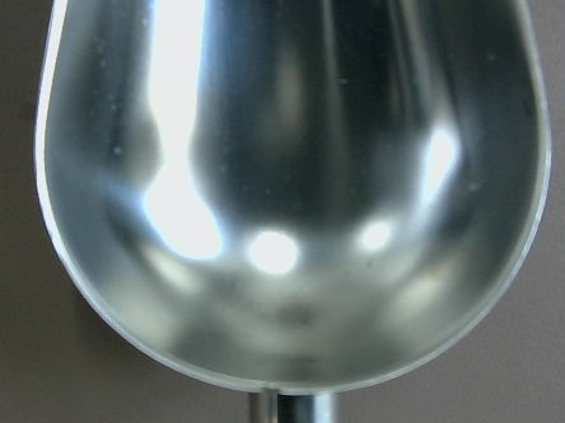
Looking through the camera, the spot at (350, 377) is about 128 millimetres away.
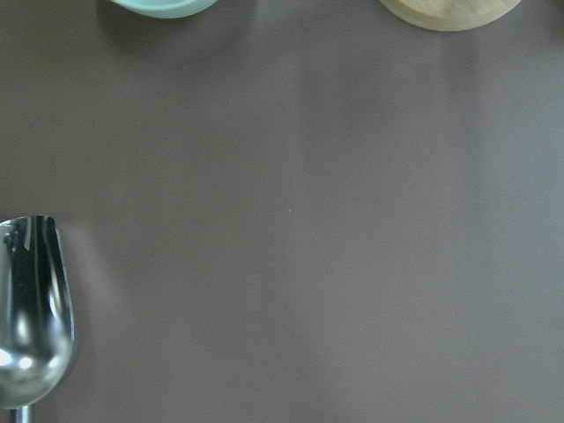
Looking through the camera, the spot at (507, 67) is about 317 millimetres away.
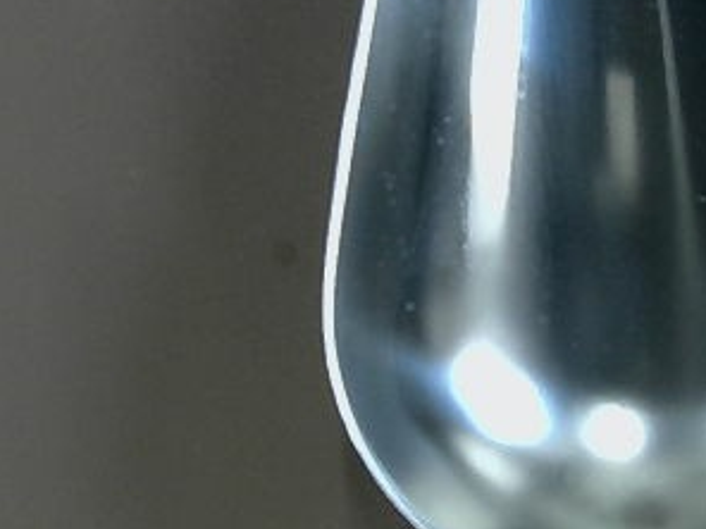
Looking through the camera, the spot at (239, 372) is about 233 millimetres away.
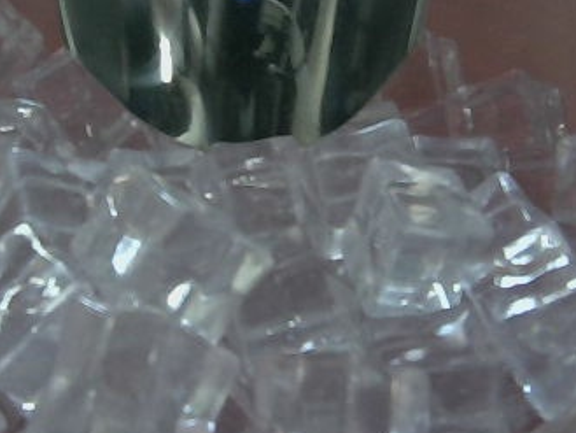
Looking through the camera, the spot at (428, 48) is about 219 millimetres away.
